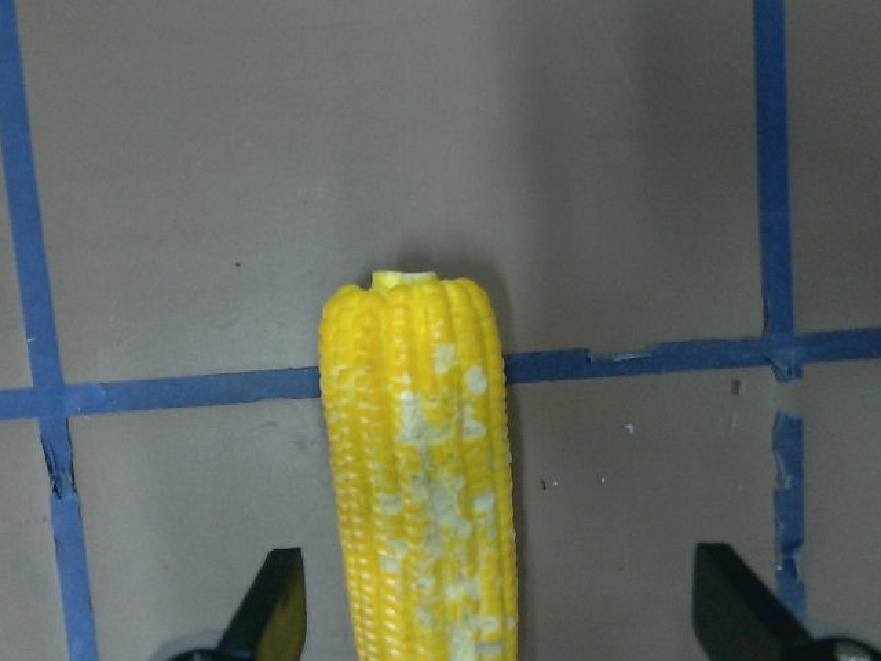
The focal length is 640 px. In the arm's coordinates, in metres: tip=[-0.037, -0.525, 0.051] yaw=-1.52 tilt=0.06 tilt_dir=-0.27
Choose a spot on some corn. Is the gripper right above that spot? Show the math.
Corn: pixel (410, 351)
Where the gripper would land: (491, 548)
Error right in the image ≈ -0.019 m
Error up in the image ≈ 0.053 m
Image right, in the arm's axes = (cos(yaw), sin(yaw)) = (cos(-1.52), sin(-1.52)) = (0.051, -0.999)
Image up, in the arm's axes = (-sin(yaw), cos(yaw)) = (0.999, 0.051)
Move = error right * image right + error up * image up = -0.019 * (0.051, -0.999) + 0.053 * (0.999, 0.051) = (0.052, 0.022) m
Goal = tip + move = (-0.037, -0.525) + (0.052, 0.022) = (0.015, -0.503) m
Distance to move = sqrt(0.052^2 + 0.022^2) = 0.056 m
Lined up (within 0.02 m)? 0.056 >= 0.02, so no
